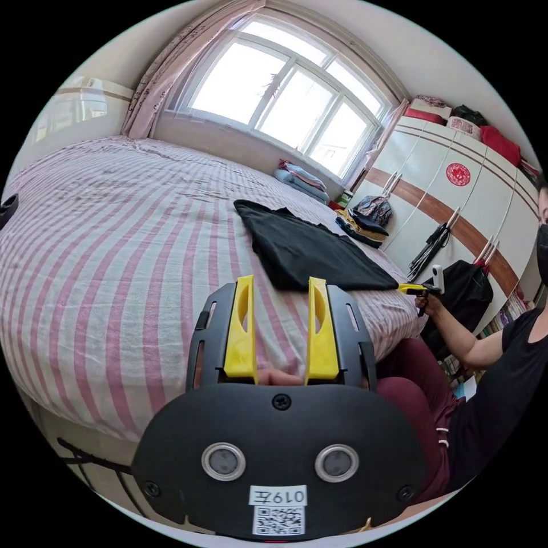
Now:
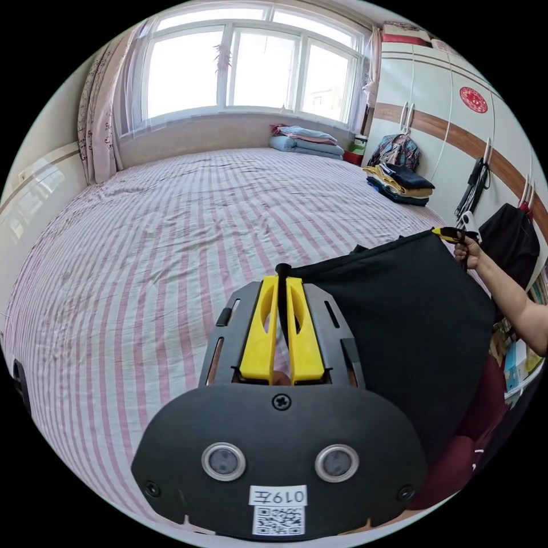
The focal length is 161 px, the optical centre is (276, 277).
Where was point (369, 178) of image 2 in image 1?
[338, 218]
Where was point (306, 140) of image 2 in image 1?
[302, 179]
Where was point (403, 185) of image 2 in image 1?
[359, 225]
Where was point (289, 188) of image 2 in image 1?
[276, 200]
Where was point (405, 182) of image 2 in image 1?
[362, 224]
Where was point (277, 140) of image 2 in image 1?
[280, 172]
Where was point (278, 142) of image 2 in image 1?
[280, 175]
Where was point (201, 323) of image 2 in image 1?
[211, 216]
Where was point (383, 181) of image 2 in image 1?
[346, 220]
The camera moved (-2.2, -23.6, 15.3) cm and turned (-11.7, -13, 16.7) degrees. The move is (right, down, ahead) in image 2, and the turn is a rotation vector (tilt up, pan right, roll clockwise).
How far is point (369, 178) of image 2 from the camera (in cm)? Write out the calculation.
In image 1: (338, 218)
Lens distortion: too large to triangulate
Estimated depth ≈ 74.2 cm
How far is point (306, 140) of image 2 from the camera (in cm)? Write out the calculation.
In image 1: (302, 179)
Lens distortion: too large to triangulate
Estimated depth ≈ 107.2 cm
